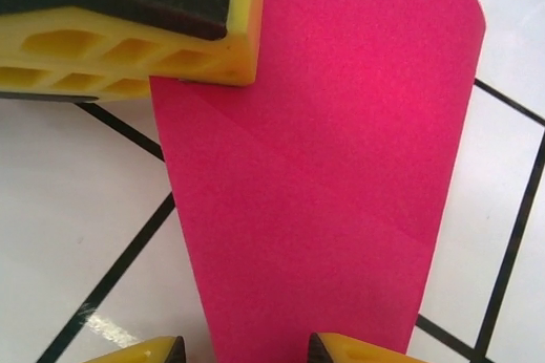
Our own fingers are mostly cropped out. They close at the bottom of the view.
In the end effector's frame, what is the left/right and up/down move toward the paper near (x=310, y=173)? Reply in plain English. Go 1.8 cm to the right and 2.8 cm up.
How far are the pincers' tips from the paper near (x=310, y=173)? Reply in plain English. Approximately 5.3 cm.
